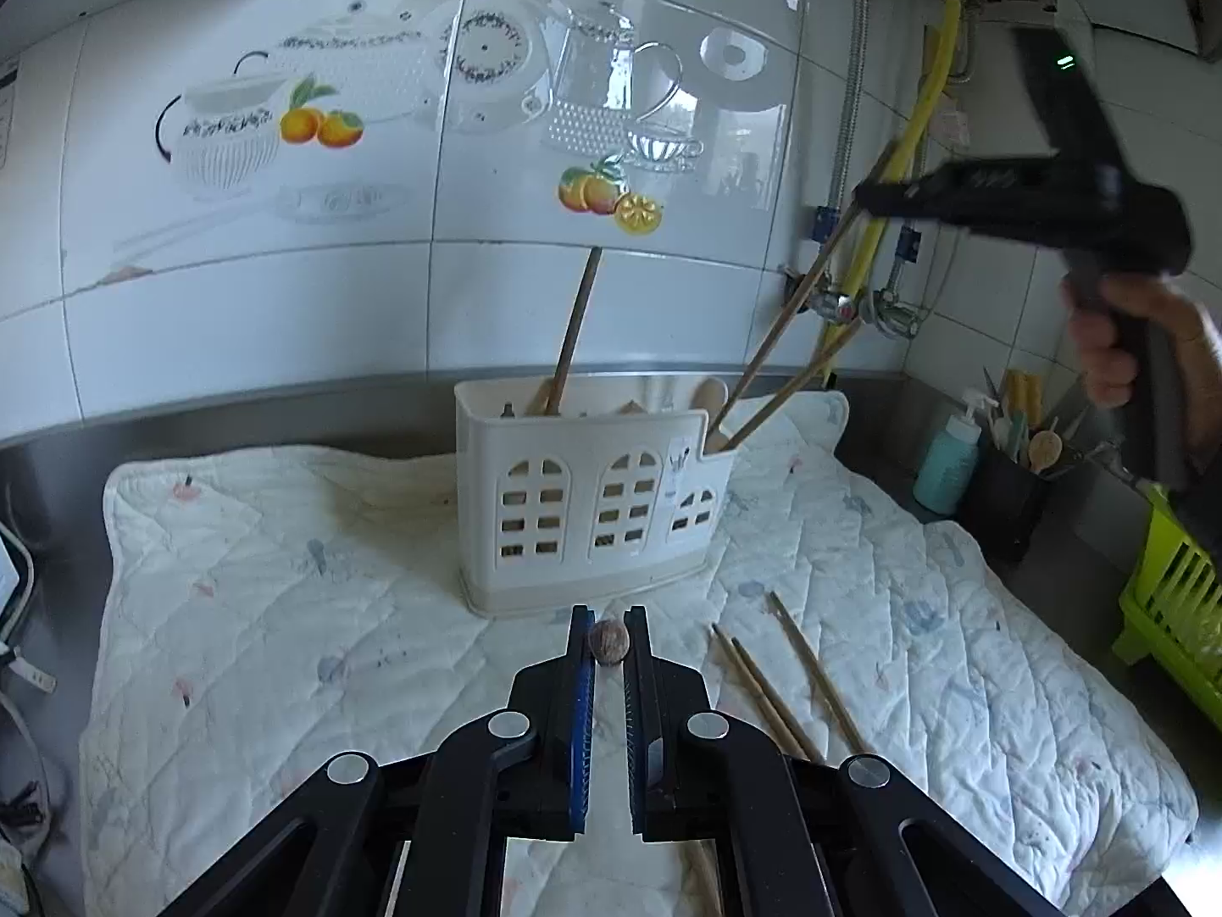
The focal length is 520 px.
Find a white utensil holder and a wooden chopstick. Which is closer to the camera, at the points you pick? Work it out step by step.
White utensil holder: pixel (604, 497), depth ≈ 32.2 cm
Wooden chopstick: pixel (792, 628), depth ≈ 36.0 cm
Depths: 32.2 < 36.0
Answer: white utensil holder
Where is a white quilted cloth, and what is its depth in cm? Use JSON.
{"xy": [284, 620], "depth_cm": 29.2}
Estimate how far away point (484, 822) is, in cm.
5.8
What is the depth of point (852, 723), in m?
0.288
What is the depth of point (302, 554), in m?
0.350
